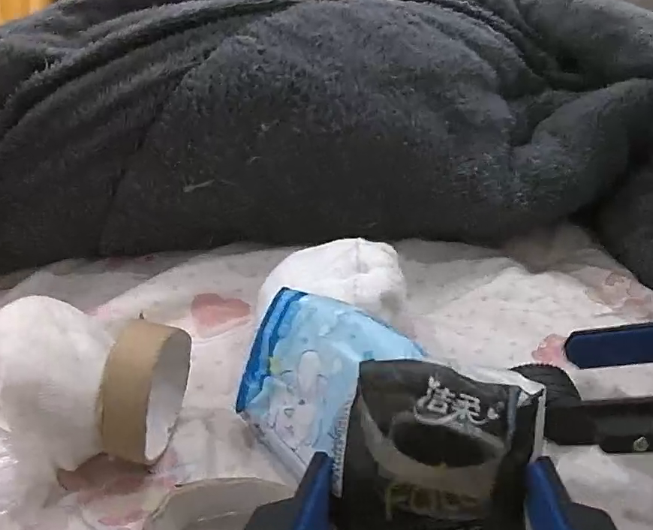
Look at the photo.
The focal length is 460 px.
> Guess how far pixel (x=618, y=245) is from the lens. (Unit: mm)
272 mm
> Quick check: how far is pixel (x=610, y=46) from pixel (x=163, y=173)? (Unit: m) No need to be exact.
0.31 m
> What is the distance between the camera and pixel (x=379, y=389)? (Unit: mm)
105 mm
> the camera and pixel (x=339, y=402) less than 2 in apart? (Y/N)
N
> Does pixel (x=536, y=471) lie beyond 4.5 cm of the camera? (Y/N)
Y
